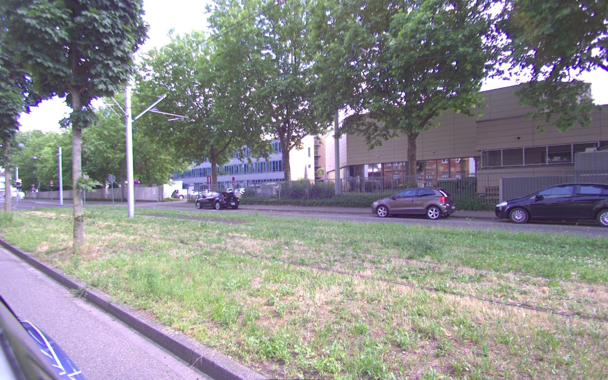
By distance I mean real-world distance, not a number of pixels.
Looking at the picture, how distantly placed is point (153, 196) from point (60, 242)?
34.0 m

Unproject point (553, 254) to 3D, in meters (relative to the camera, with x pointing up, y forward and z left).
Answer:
(-1.21, 6.04, -4.87)

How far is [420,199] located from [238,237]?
359 inches

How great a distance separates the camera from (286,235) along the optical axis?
30.9 feet

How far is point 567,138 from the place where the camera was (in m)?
16.8

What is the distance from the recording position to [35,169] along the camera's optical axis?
255 feet

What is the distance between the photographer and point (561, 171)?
17.0m

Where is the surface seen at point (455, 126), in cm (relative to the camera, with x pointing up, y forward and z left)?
(468, 2451, -1210)

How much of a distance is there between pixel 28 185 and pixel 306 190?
86542mm

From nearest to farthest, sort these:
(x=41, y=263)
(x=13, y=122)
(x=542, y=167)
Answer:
(x=41, y=263) < (x=13, y=122) < (x=542, y=167)

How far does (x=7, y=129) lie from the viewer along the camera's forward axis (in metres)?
13.0

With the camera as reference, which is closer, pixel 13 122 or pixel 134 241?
pixel 134 241

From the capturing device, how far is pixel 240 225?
39.2 ft

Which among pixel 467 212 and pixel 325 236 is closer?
pixel 325 236

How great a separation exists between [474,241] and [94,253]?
8.68 m

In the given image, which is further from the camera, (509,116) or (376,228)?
(509,116)

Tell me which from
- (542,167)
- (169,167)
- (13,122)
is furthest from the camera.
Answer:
(169,167)

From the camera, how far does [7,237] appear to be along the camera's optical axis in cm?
1046

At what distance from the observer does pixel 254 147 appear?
3055cm

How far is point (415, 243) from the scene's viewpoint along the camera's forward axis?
709 centimetres

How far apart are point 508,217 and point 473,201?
471cm

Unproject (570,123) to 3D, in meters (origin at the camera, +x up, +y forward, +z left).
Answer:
(2.63, 13.11, -11.25)

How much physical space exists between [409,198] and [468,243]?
24.9 ft
